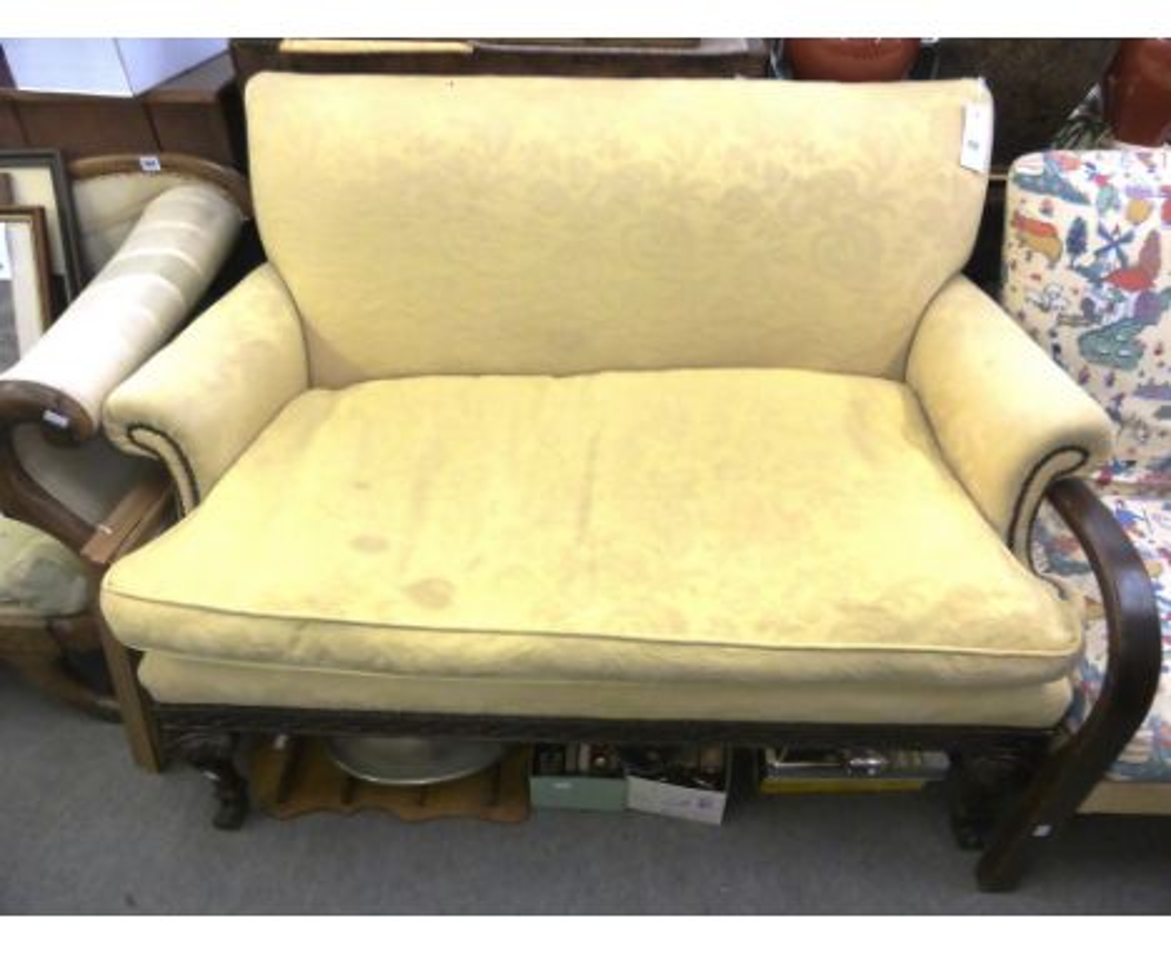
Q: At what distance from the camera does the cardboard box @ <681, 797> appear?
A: approx. 5.2ft
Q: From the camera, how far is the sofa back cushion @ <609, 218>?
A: approx. 5.5ft
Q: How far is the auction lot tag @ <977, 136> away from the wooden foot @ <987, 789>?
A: approx. 3.1ft
